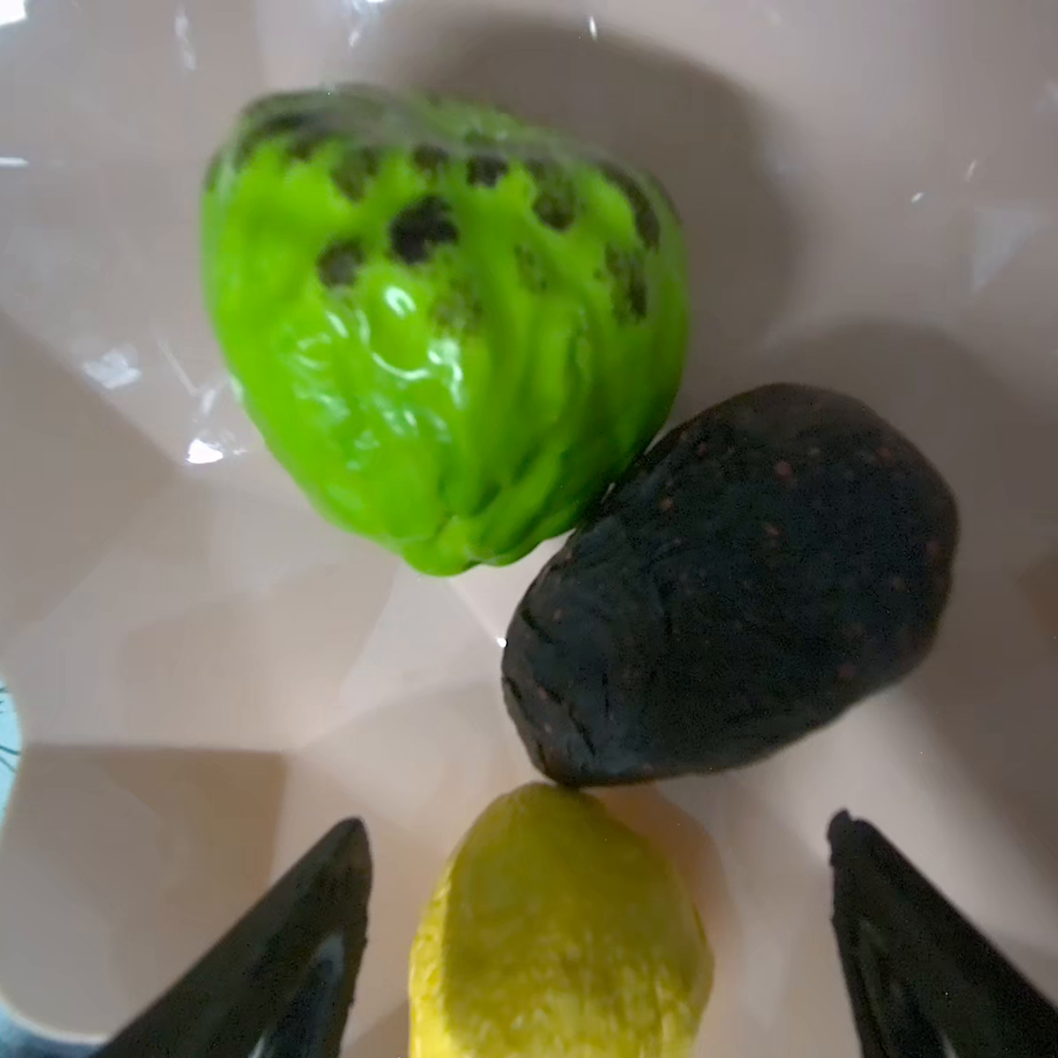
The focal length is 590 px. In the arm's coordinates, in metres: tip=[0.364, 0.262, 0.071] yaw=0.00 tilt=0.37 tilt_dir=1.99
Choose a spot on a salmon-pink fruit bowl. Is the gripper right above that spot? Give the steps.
Salmon-pink fruit bowl: at (156, 567)
Spot straight below the gripper: (620, 822)
Error right in the picture ≈ -0.102 m
Error up in the picture ≈ 0.035 m
Picture right, in the arm's axes = (cos(yaw), sin(yaw)) = (cos(0.00), sin(0.00)) = (1.000, 0.000)
Picture up, in the arm's axes = (-sin(yaw), cos(yaw)) = (0.000, 1.000)
Move = error right * picture right + error up * picture up = -0.102 * (1.000, 0.000) + 0.035 * (0.000, 1.000) = (-0.102, 0.035) m
Target = tip + move = (0.364, 0.262) + (-0.102, 0.035) = (0.262, 0.297) m
Length of the move = sqrt((-0.102)^2 + 0.035^2) = 0.108 m
Lined up (within 0.02 m)? 0.108 >= 0.02, so no
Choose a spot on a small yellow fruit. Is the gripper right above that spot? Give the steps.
Small yellow fruit: at (559, 924)
Spot straight below the gripper: (620, 822)
Error right in the picture ≈ -0.008 m
Error up in the picture ≈ -0.009 m
Picture right, in the arm's axes = (cos(yaw), sin(yaw)) = (cos(0.00), sin(0.00)) = (1.000, 0.000)
Picture up, in the arm's axes = (-sin(yaw), cos(yaw)) = (0.000, 1.000)
Move = error right * picture right + error up * picture up = -0.008 * (1.000, 0.000) + (-0.009) * (0.000, 1.000) = (-0.008, -0.009) m
Target = tip + move = (0.364, 0.262) + (-0.008, -0.009) = (0.356, 0.253) m
Length of the move = sqrt((-0.008)^2 + (-0.009)^2) = 0.012 m
Lined up (within 0.02 m)? 0.012 < 0.02, so yes
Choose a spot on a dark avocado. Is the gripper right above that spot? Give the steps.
Dark avocado: at (725, 631)
Spot straight below the gripper: (620, 822)
Error right in the picture ≈ 0.016 m
Error up in the picture ≈ 0.037 m
Picture right, in the arm's axes = (cos(yaw), sin(yaw)) = (cos(0.00), sin(0.00)) = (1.000, 0.000)
Picture up, in the arm's axes = (-sin(yaw), cos(yaw)) = (0.000, 1.000)
Move = error right * picture right + error up * picture up = 0.016 * (1.000, 0.000) + 0.037 * (0.000, 1.000) = (0.016, 0.037) m
Target = tip + move = (0.364, 0.262) + (0.016, 0.037) = (0.380, 0.299) m
Length of the move = sqrt(0.016^2 + 0.037^2) = 0.040 m
Lined up (within 0.02 m)? 0.040 >= 0.02, so no
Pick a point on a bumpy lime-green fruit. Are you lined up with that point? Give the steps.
Bumpy lime-green fruit: at (440, 338)
Spot straight below the gripper: (620, 822)
Error right in the picture ≈ -0.015 m
Error up in the picture ≈ 0.072 m
Picture right, in the arm's axes = (cos(yaw), sin(yaw)) = (cos(0.00), sin(0.00)) = (1.000, 0.000)
Picture up, in the arm's axes = (-sin(yaw), cos(yaw)) = (0.000, 1.000)
Move = error right * picture right + error up * picture up = -0.015 * (1.000, 0.000) + 0.072 * (0.000, 1.000) = (-0.015, 0.072) m
Target = tip + move = (0.364, 0.262) + (-0.015, 0.072) = (0.349, 0.334) m
Length of the move = sqrt((-0.015)^2 + 0.072^2) = 0.074 m
Lined up (within 0.02 m)? 0.074 >= 0.02, so no
